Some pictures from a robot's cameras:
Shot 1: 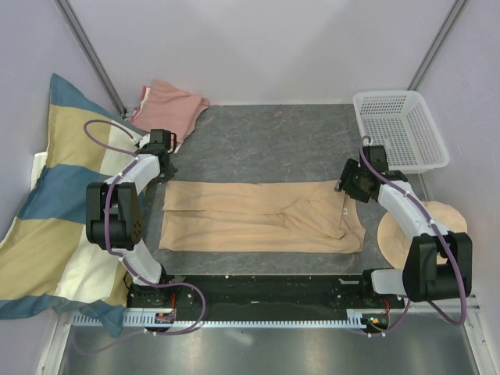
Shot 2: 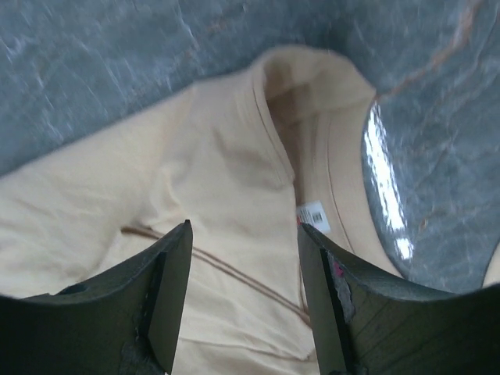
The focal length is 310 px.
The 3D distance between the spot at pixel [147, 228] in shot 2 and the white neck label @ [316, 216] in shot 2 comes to 14.3 cm.
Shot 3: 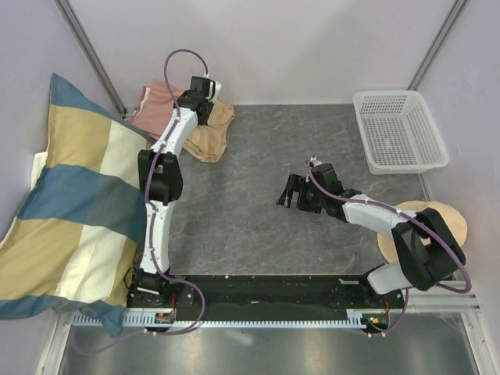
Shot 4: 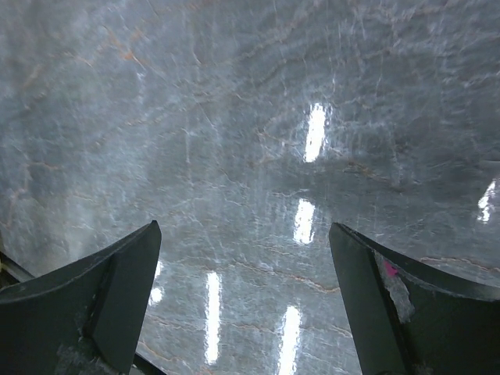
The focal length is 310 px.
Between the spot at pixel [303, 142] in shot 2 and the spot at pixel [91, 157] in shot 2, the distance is 17.3 cm.
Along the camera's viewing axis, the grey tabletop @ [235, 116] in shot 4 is 19.3 cm out.
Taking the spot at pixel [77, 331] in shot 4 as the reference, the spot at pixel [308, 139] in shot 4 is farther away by 9.3 cm.
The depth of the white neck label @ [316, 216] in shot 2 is 22.0 cm.
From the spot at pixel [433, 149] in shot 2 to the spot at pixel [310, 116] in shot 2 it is 7.8 cm.
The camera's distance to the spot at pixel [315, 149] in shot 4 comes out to 17.0 cm.
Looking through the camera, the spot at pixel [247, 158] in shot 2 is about 20.0 cm away.
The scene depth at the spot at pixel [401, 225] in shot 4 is 15.4 cm.
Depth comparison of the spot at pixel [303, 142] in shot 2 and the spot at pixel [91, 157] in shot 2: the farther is the spot at pixel [91, 157] in shot 2.
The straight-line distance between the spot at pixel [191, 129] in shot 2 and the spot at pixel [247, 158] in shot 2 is 4.6 cm.
